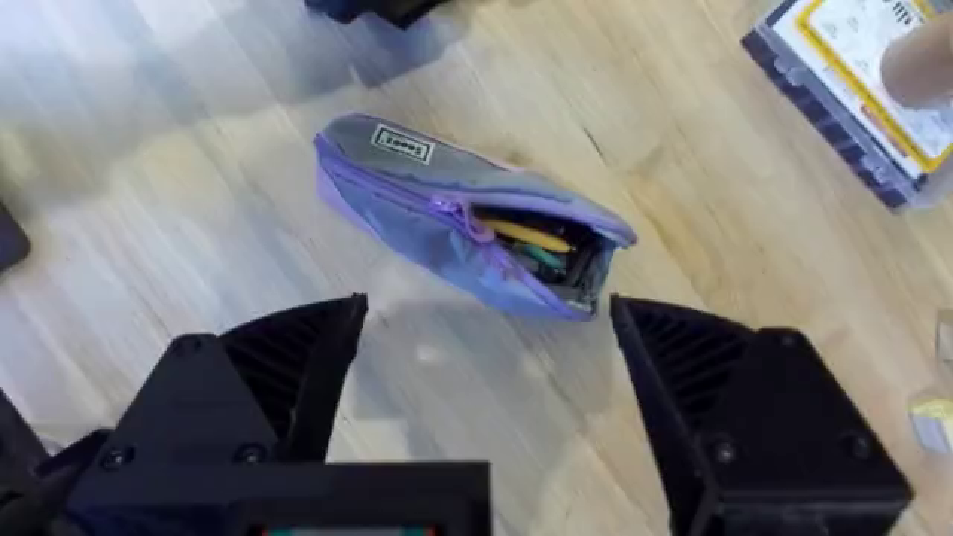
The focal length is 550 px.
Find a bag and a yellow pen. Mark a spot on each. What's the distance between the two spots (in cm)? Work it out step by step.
Bag: at (445, 209), depth ≈ 31.7 cm
Yellow pen: at (524, 235), depth ≈ 36.4 cm
Offset across the image ≈ 5.1 cm
Depth offset = 36.4 - 31.7 = 4.7 cm
Straight-line distance = √(offset across the image² + depth offset²) = √(5.1² + 4.7²) = 6.9 cm
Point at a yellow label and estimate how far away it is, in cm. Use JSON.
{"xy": [862, 75], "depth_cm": 41.4}
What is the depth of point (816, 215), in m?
0.44
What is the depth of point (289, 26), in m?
0.41
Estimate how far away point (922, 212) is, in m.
0.46
